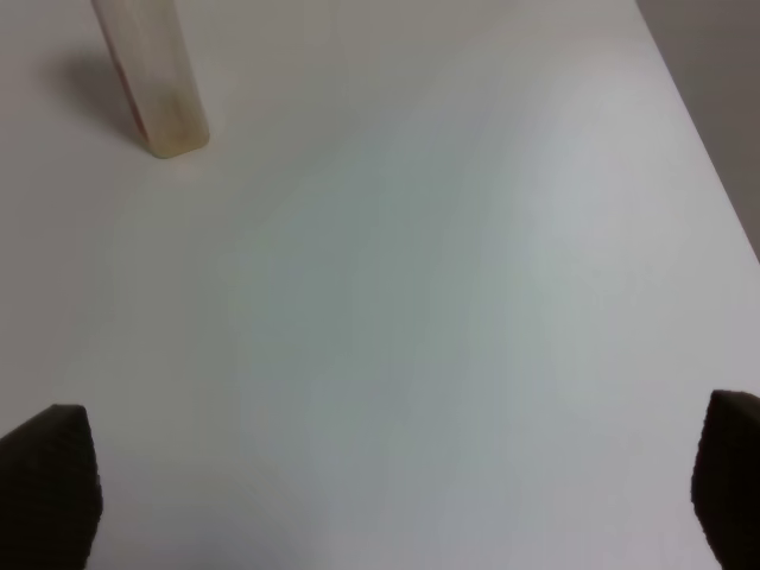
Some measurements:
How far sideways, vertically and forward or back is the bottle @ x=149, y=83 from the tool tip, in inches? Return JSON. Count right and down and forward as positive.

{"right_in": -5.7, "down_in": -0.9, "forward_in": 14.2}

